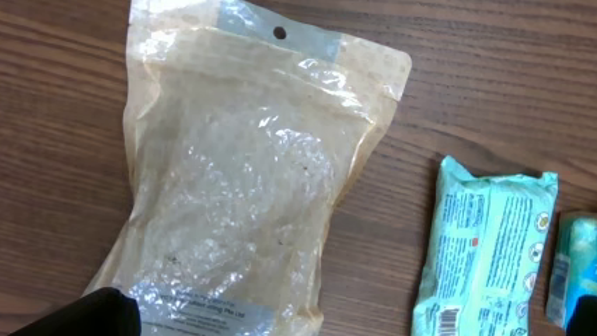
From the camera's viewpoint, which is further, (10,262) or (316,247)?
(10,262)

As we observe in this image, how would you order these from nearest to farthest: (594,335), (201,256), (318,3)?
(594,335), (201,256), (318,3)

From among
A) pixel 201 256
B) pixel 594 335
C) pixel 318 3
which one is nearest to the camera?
pixel 594 335

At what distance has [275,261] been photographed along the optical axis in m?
0.258

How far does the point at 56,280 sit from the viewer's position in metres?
0.292

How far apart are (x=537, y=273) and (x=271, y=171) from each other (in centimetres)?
19.7

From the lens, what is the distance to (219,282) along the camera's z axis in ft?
0.847

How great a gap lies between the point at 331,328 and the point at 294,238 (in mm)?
82

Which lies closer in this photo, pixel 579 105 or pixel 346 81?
pixel 346 81

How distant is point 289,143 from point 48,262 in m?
0.165

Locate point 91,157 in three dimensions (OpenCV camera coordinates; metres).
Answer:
(-0.122, -0.006, 0.284)

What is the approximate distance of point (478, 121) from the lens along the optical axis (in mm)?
287

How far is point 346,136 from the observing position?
0.850 ft

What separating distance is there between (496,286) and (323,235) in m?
0.117

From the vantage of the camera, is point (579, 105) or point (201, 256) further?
point (579, 105)

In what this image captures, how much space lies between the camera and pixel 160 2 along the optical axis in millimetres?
247

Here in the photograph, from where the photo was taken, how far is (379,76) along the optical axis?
258mm

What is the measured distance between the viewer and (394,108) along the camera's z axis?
26.1 centimetres

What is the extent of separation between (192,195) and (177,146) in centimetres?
2.7

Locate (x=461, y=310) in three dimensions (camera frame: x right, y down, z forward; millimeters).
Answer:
(104, 90, 281)

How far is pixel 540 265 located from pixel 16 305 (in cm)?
33.6

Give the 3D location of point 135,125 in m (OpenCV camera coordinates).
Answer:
(-0.087, -0.023, 0.255)

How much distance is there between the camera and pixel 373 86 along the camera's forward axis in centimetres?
26.0
